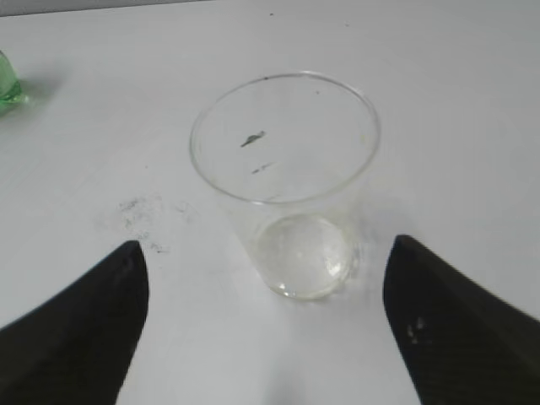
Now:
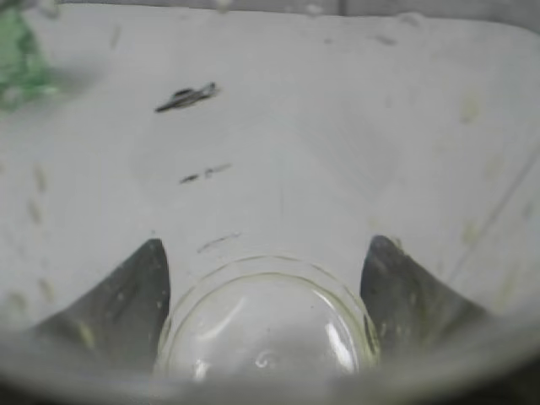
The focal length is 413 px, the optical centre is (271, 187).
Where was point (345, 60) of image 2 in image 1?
[217, 39]
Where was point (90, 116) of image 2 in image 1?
[30, 125]
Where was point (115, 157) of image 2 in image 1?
[62, 151]
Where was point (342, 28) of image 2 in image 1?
[210, 12]
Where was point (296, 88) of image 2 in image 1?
[184, 69]
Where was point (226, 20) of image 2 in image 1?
[115, 21]
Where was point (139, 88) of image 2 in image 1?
[61, 95]
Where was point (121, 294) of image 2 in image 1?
on the gripper
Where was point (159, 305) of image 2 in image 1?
on the gripper
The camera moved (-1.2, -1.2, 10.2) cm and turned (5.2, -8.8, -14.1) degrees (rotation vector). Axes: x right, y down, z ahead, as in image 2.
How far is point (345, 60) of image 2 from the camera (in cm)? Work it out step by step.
In image 1: (217, 39)
Lens distortion: small
Without the rotation = (217, 39) rotated by (-5.2, 8.8, 14.1) degrees = (313, 79)
Disparity in x = 313 - 345 = -32 px
Pixels from centre = 313 - 271 = 42 px
Depth = (focal length * move right - pixels from centre * move ahead) / disparity = (413 * (-1.2) - 42 * 10.2) / (-32) = (-495.6 - 428.4) / (-32) = -924 / (-32) = 28.9 cm
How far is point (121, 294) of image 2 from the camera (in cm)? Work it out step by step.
In image 1: it moves with the camera, so can't triangulate
Estimated depth ≈ 8.8 cm
